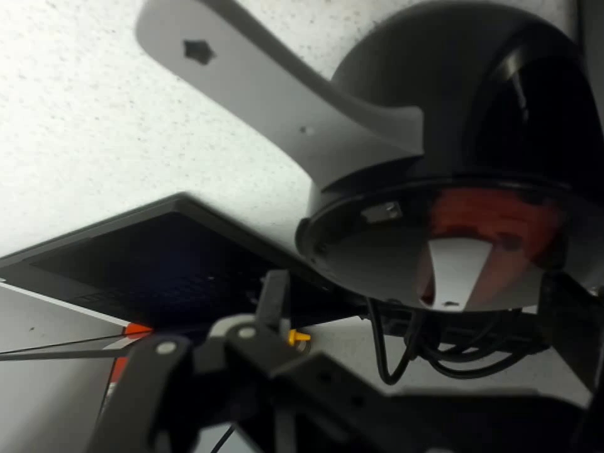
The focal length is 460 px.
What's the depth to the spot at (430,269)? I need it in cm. 15.7 cm
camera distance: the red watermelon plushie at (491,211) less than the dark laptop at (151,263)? yes
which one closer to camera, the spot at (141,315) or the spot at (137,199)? the spot at (137,199)
